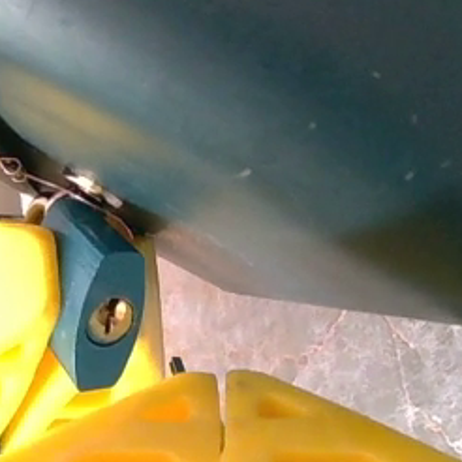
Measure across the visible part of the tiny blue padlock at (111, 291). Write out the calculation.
Physical size: about 1.4 cm
Opposite edges: (61, 294), (145, 289)
Apparent size = sqrt((145 - 61)^2 + (294 - 289)^2) = 84 px
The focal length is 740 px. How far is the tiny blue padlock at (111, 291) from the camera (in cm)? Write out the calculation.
Distance from the camera = focal length * physical size / apparent size = 740 * 1.4 / 84 = 12.3 cm
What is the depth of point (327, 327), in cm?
28.3
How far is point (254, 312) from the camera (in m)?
0.370
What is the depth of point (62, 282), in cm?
12.3
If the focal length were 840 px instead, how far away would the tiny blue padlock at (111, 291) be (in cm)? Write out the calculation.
Distance from the camera = focal length * physical size / apparent size = 840 * 1.4 / 84 = 14.0 cm
